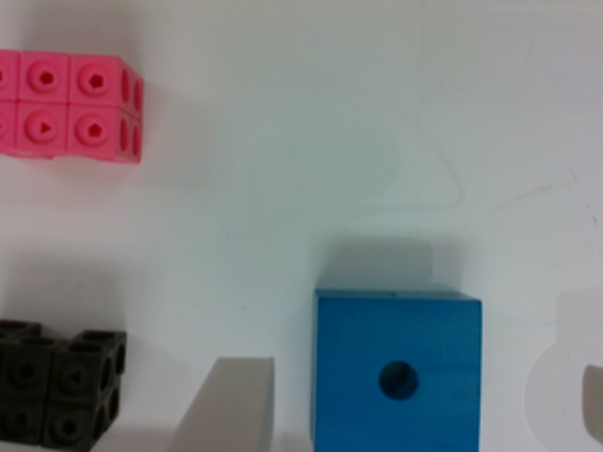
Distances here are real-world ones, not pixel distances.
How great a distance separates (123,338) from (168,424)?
47 mm

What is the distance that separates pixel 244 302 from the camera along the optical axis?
274 millimetres

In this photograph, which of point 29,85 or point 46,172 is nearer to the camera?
point 29,85

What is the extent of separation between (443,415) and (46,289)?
18.7 cm

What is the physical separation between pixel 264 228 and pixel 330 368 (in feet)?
0.235

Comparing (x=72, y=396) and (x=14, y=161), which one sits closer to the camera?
(x=72, y=396)

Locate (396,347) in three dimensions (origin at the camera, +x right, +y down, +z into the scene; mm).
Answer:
(40, 52, 246)

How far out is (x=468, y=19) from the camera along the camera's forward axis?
0.273 meters

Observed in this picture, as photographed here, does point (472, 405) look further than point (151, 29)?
No

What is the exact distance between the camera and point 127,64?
242 mm

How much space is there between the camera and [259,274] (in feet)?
0.897

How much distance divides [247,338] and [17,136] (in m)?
0.131

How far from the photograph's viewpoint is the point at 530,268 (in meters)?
0.278

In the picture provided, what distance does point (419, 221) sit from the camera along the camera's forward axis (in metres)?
0.275

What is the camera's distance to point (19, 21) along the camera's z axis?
0.266 m

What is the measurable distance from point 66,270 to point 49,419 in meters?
0.068

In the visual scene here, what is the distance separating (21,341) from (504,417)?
22.1 centimetres

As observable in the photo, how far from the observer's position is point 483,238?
0.277 metres

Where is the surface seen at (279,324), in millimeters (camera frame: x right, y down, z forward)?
(-11, 48, 275)

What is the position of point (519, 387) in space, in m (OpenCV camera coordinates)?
(0.104, 0.078, 0.280)

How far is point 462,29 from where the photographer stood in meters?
0.273
